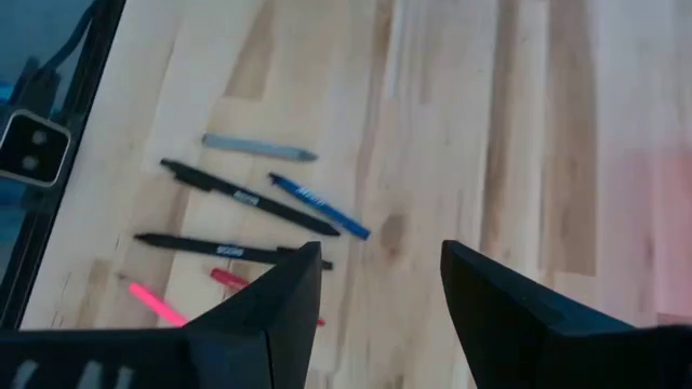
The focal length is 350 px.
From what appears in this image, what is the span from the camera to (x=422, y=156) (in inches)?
10.65

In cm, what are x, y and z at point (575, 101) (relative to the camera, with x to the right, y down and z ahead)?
(18.1, -7.7, 28.2)

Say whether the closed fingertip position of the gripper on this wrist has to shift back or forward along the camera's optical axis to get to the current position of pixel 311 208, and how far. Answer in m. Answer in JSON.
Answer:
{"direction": "forward", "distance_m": 0.152}

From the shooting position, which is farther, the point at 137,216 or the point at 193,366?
the point at 137,216

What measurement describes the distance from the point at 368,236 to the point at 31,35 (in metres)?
0.31

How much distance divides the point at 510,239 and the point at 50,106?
35.1 cm

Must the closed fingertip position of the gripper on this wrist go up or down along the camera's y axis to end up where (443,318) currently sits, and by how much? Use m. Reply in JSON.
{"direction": "down", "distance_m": 0.068}

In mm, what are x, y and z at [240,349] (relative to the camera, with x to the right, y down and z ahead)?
(-15, 20, 46)

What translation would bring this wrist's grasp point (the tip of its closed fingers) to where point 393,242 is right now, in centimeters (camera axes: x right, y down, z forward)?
(1.9, 1.6, 14.8)

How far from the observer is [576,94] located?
0.928 ft

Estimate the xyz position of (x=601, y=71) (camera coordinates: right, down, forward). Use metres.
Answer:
(0.206, -0.103, 0.287)

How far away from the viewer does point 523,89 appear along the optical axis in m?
0.28

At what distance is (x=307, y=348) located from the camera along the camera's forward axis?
0.09 metres

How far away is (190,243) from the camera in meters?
0.25

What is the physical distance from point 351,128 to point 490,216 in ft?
0.41

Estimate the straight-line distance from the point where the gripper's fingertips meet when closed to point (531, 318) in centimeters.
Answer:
5.1

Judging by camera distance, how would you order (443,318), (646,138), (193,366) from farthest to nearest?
(646,138) → (443,318) → (193,366)

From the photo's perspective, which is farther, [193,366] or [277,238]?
[277,238]

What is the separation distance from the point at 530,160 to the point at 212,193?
0.801ft

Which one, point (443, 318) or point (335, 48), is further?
point (335, 48)

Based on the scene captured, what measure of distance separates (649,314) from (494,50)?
231mm

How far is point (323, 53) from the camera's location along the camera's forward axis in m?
0.29

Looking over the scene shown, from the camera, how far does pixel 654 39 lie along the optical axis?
294mm

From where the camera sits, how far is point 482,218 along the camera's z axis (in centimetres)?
26.2

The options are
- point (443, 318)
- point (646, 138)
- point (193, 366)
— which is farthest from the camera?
point (646, 138)

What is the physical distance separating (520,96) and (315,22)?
0.588 ft

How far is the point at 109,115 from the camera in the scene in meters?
0.27
